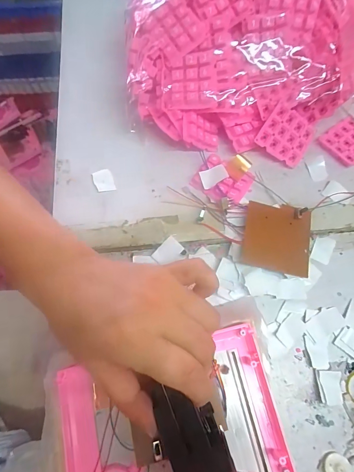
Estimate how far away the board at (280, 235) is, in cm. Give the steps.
Edge pixels: (285, 205), (285, 274)
Physical size ≈ 7.2 cm
Size in pixels = 274 - 205 = 69 px
Focal length ≈ 300 px
Depth = focal length × physical size / size in pixels = 300 × 7.2 / 69 = 31.3 cm
